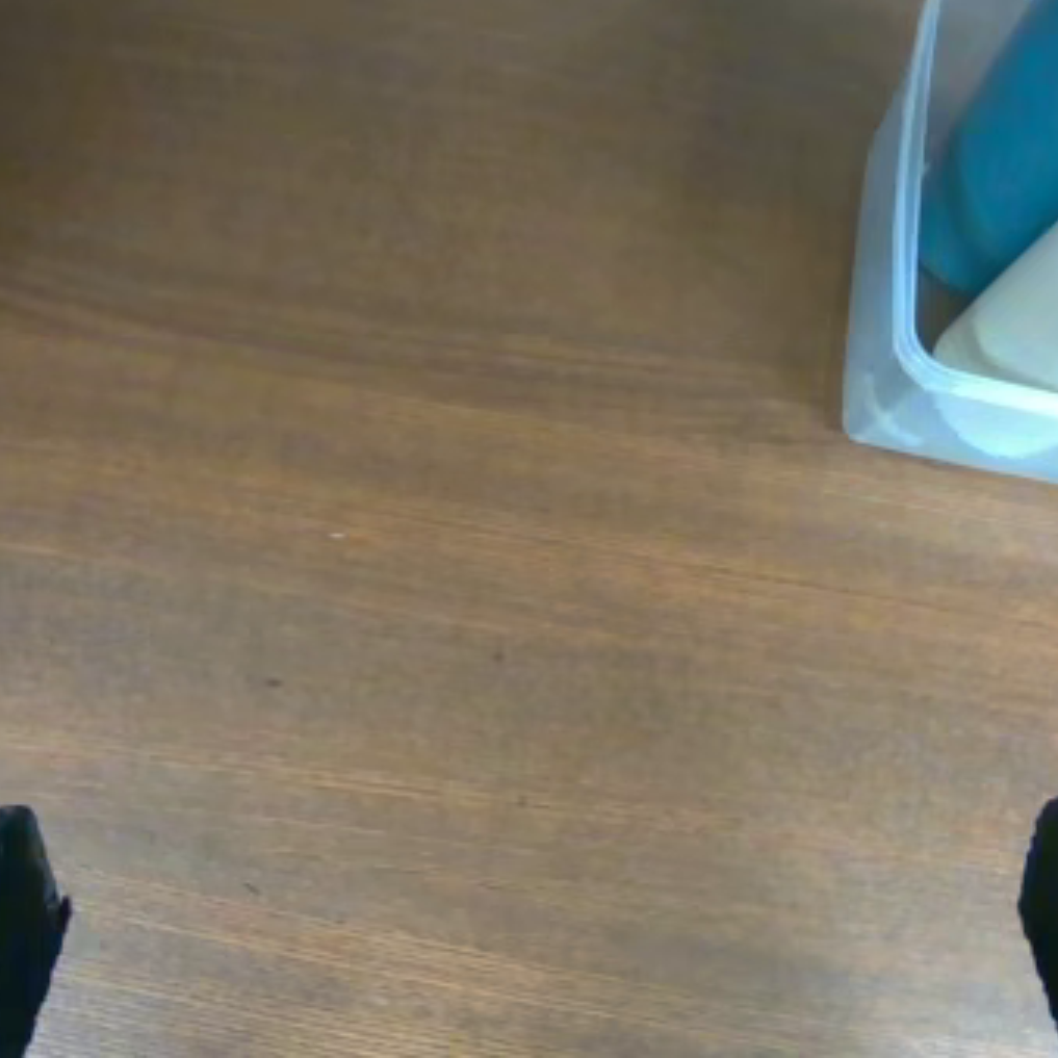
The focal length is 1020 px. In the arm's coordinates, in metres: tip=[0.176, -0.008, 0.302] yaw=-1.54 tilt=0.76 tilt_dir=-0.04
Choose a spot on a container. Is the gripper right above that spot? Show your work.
Container: pixel (934, 413)
Spot straight below the gripper: (494, 824)
Gap right in the picture: about 0.167 m
Gap up in the picture: about 0.153 m
Picture right, in the arm's axes = (cos(yaw), sin(yaw)) = (cos(-1.54), sin(-1.54)) = (0.031, -1.000)
Picture up, in the arm's axes = (-sin(yaw), cos(yaw)) = (1.000, 0.031)
Move = gap right * picture right + gap up * picture up = 0.167 * (0.031, -1.000) + 0.153 * (1.000, 0.031) = (0.158, -0.162) m
Target = tip + move = (0.176, -0.008) + (0.158, -0.162) = (0.334, -0.170) m
Length of the move = sqrt(0.158^2 + (-0.162)^2) = 0.226 m
Lined up (within 0.02 m)? 0.226 >= 0.02, so no
